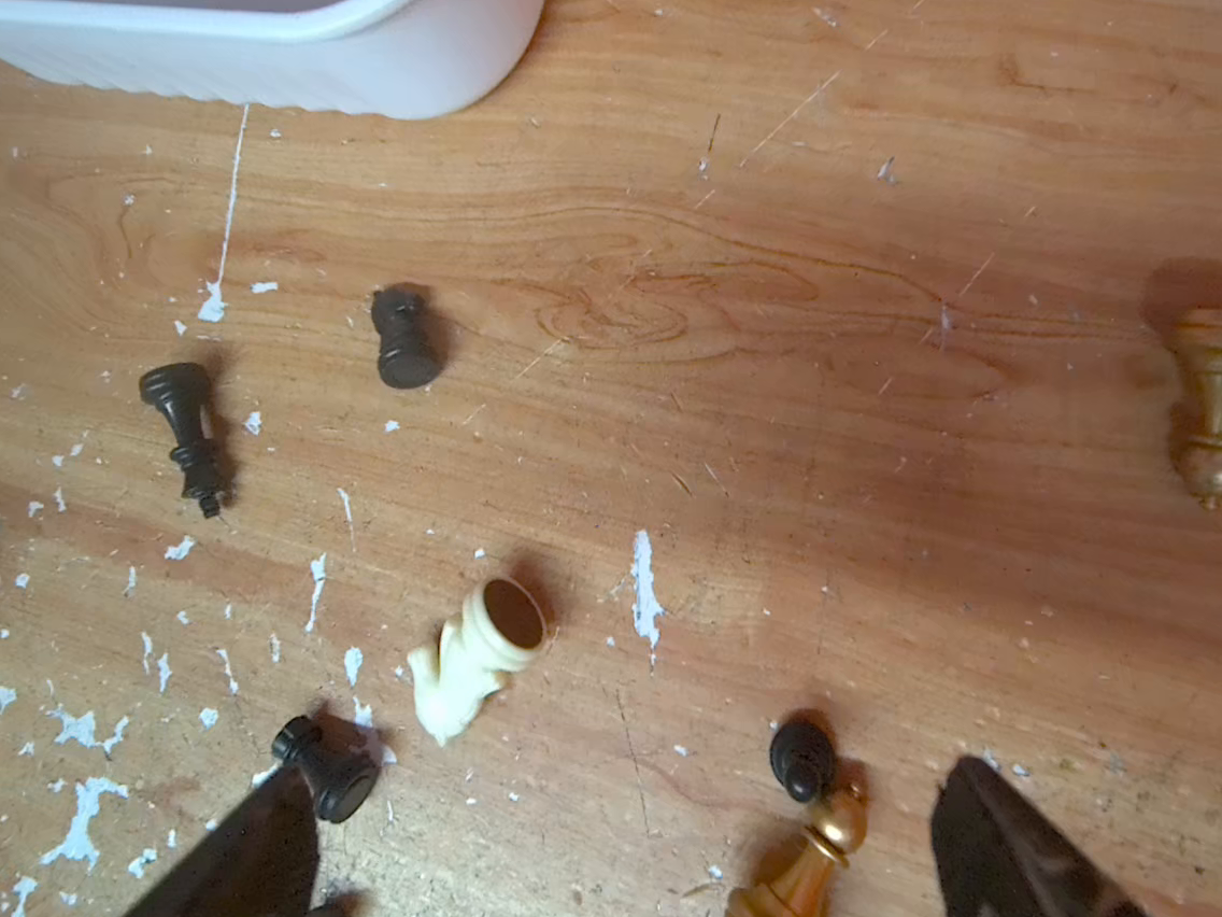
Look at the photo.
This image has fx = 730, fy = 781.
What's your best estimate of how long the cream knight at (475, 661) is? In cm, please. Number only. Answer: 4.4
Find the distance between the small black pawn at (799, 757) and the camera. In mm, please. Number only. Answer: 176
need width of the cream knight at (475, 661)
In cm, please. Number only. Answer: 2.2
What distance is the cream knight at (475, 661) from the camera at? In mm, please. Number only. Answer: 190
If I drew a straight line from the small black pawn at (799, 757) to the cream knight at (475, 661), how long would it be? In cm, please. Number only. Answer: 8.4
